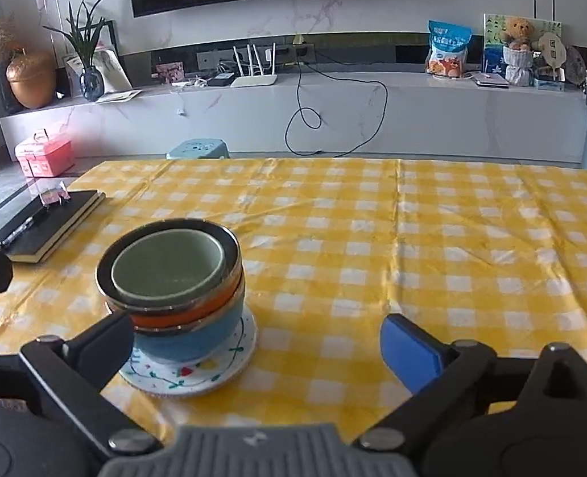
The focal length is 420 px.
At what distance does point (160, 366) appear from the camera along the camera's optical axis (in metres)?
0.37

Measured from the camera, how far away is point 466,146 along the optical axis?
162.4 cm

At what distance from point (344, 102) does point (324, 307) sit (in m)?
1.36

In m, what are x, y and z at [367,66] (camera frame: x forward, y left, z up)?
(1.771, -0.340, 0.758)

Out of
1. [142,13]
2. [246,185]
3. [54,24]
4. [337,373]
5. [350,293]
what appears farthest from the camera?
[54,24]

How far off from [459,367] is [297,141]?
1.73 meters

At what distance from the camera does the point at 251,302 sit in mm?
456

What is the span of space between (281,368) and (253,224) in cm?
25.8

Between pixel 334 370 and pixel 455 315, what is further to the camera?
pixel 455 315

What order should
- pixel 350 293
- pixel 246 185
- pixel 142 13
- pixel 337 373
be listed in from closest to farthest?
pixel 337 373 → pixel 350 293 → pixel 246 185 → pixel 142 13

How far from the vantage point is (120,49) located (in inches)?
76.51

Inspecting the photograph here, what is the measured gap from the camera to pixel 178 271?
371mm

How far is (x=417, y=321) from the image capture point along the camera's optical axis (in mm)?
409

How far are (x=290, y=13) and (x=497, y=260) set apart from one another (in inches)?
63.54

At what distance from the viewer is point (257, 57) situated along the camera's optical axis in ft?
5.88

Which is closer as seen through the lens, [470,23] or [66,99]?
[470,23]

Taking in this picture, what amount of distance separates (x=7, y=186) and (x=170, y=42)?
1.15m

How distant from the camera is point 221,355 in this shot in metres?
0.38

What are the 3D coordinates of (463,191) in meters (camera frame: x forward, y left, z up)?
(0.620, -0.264, 0.069)

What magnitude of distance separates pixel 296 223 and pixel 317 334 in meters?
0.21

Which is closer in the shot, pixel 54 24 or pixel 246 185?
pixel 246 185

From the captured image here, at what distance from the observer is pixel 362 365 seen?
1.217 ft

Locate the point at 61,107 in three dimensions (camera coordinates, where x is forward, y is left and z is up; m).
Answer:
(1.923, 1.206, 0.679)
